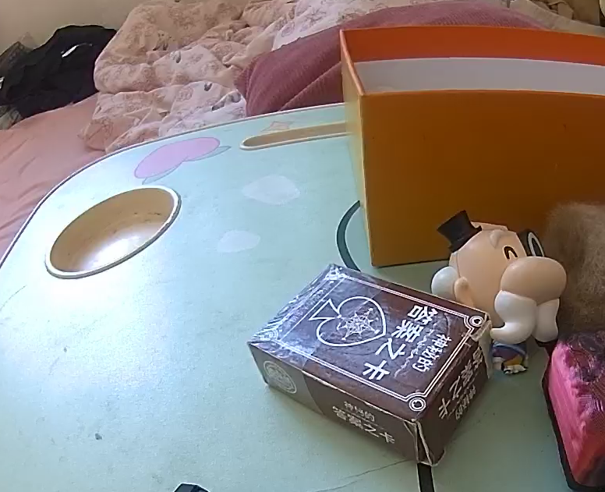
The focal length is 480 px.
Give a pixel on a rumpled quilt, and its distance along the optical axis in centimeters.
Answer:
(186, 59), 70.9 centimeters

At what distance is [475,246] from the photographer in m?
0.127

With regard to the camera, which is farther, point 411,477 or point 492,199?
point 492,199

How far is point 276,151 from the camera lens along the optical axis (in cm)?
25.8

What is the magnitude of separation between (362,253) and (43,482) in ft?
0.454

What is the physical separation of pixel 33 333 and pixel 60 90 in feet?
3.408

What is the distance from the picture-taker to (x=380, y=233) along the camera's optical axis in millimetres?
160

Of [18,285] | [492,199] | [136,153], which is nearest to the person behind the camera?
[492,199]

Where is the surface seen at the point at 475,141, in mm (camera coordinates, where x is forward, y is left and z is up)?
(136, -50, 33)

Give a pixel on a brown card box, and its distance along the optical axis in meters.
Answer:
(373, 363), 0.110 meters

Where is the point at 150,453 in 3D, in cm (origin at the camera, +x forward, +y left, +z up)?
(12.5, 4.7, -5.7)

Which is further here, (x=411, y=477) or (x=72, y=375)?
(x=72, y=375)

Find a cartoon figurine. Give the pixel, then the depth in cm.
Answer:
[506, 285], 11.7 cm

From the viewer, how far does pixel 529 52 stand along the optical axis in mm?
209

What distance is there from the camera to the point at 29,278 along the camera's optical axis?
8.30 inches

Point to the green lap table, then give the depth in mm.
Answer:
(108, 441), 131 mm

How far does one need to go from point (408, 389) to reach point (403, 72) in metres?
0.173

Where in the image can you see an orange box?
(576,161)

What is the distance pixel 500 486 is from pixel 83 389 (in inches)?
5.40

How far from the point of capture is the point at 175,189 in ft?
0.798

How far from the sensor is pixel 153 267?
19.4 centimetres

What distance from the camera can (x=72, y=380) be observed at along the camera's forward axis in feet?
0.504
